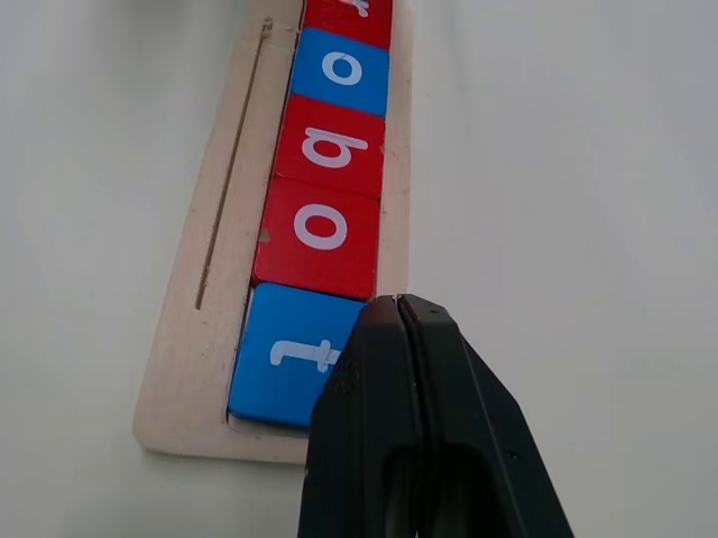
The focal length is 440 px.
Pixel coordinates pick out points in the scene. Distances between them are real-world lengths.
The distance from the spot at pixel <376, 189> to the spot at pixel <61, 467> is 10.4 cm.
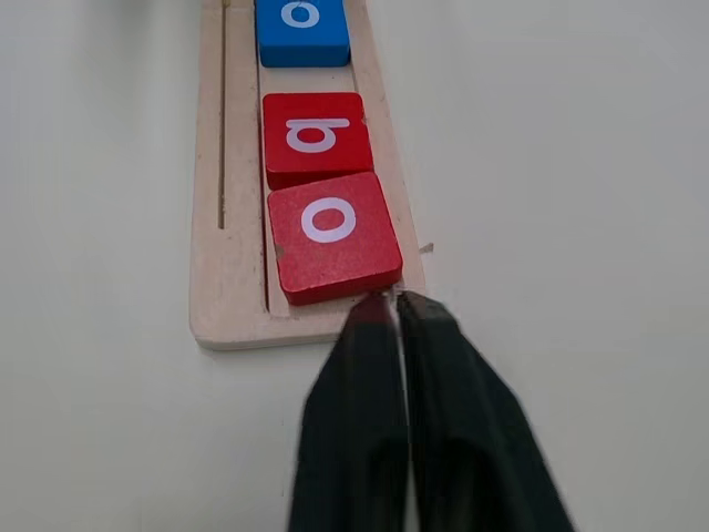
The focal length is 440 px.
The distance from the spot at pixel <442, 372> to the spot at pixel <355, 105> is 10.5 cm.
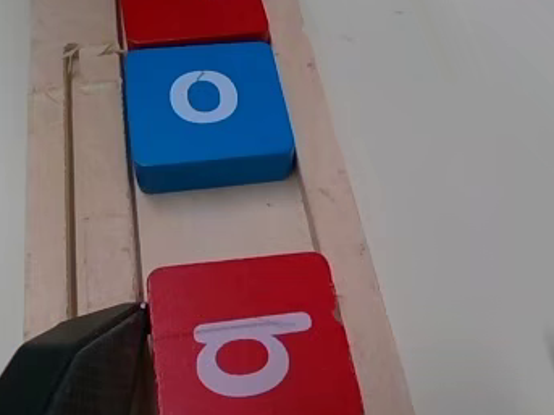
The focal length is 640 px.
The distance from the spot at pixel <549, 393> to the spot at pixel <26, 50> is 13.5 cm.
